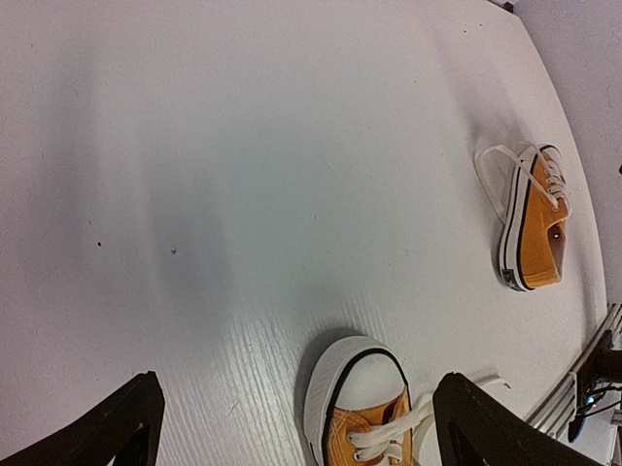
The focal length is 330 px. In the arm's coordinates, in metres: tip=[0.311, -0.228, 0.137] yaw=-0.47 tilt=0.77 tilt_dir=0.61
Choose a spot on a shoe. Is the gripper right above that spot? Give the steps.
Shoe: pixel (536, 214)
Going straight down, the gripper lands at: (222, 340)
Gap right in the image ~ 0.337 m
Gap up in the image ~ 0.113 m
Image right, in the arm's axes = (cos(yaw), sin(yaw)) = (cos(-0.47), sin(-0.47)) = (0.892, -0.453)
Image up, in the arm's axes = (-sin(yaw), cos(yaw)) = (0.453, 0.892)
Move = gap right * image right + gap up * image up = 0.337 * (0.892, -0.453) + 0.113 * (0.453, 0.892) = (0.352, -0.052) m
Goal = tip + move = (0.311, -0.228) + (0.352, -0.052) = (0.663, -0.280) m
Distance to move = sqrt(0.352**2 + (-0.052)**2) = 0.356 m
Lined up (within 0.02 m)? 0.356 >= 0.02, so no
